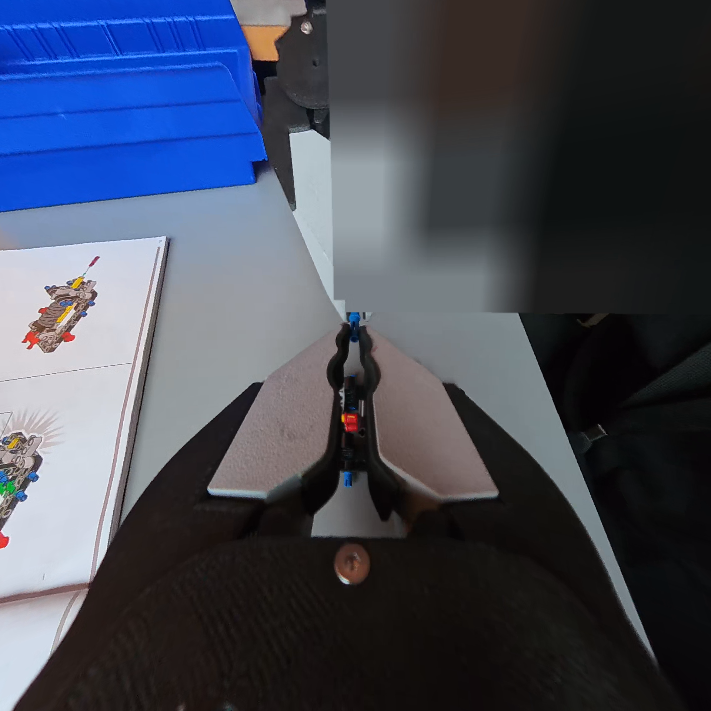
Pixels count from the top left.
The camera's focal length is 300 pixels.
camera depth of the point at (34, 436): 18.8 cm.
the point at (710, 422) vs the point at (102, 103) nearer: The point at (710, 422).
distance from camera to the point at (708, 616): 15.6 cm.
the point at (169, 136) z distance from camera: 26.4 cm.
the point at (217, 571) distance from lens: 4.9 cm.
the point at (548, 664) depth from viewpoint: 4.0 cm.
the point at (217, 571) to the point at (548, 664) straight line: 5.0 cm.
